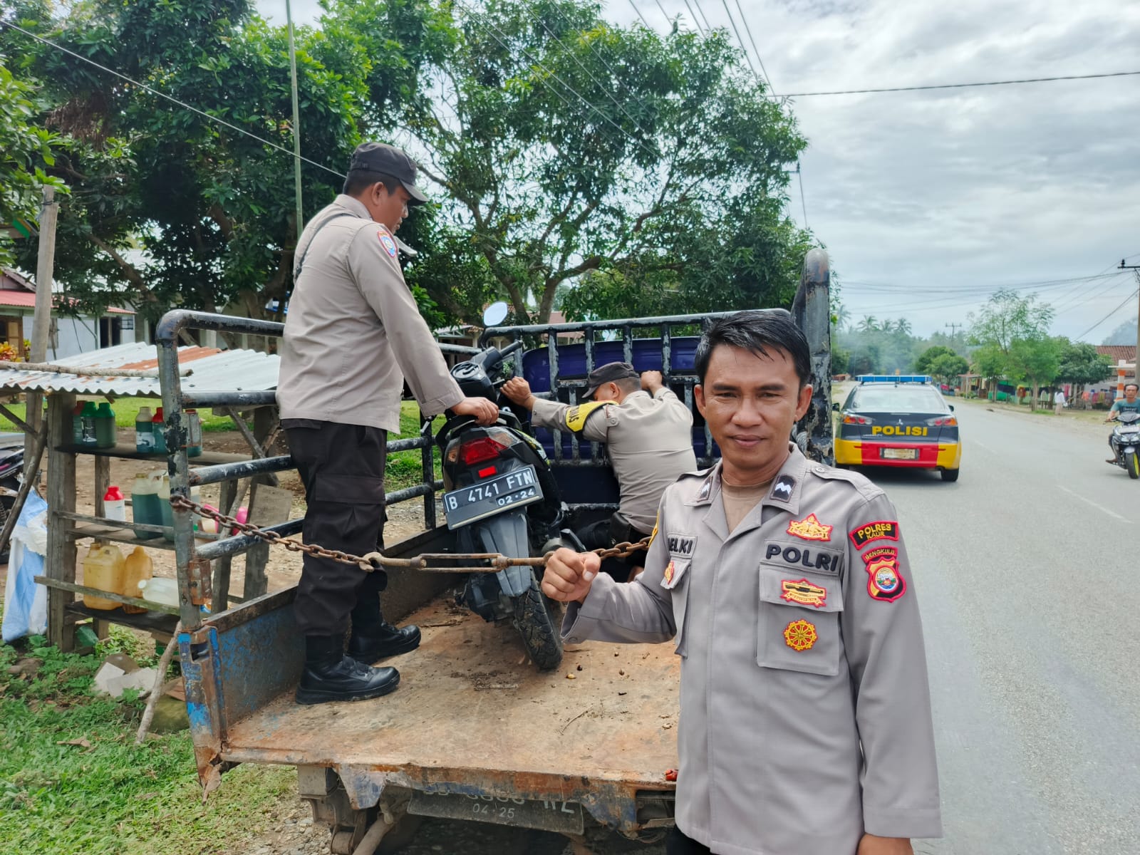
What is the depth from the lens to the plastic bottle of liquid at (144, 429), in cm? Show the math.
Edge pixels: (143, 406), (145, 453)
True span across the view ≈ 26.2 cm
Span in the image = √((145 − 143)² + (453 − 406)²) = 47 px
Focal length ≈ 750 px
Distance = focal length × true span ÷ span in the image = 750 × 26.2 ÷ 47 = 418.1 cm
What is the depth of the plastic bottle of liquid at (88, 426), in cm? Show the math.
Edge pixels: (87, 400), (86, 445)
True span across the view ≈ 26.5 cm
Span in the image = √((87 − 86)² + (445 − 400)²) = 45 px
Distance = focal length × true span ÷ span in the image = 750 × 26.5 ÷ 45 = 441.7 cm
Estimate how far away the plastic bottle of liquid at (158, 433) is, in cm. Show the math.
Edge pixels: (157, 407), (161, 454)
True span across the view ≈ 26.3 cm
Span in the image = √((161 − 157)² + (454 − 407)²) = 47 px
Distance = focal length × true span ÷ span in the image = 750 × 26.3 ÷ 47 = 419.7 cm
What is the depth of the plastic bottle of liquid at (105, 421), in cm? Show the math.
Edge pixels: (103, 401), (106, 448)
True span across the view ≈ 28.4 cm
Span in the image = √((106 − 103)² + (448 − 401)²) = 47 px
Distance = focal length × true span ÷ span in the image = 750 × 28.4 ÷ 47 = 453.2 cm
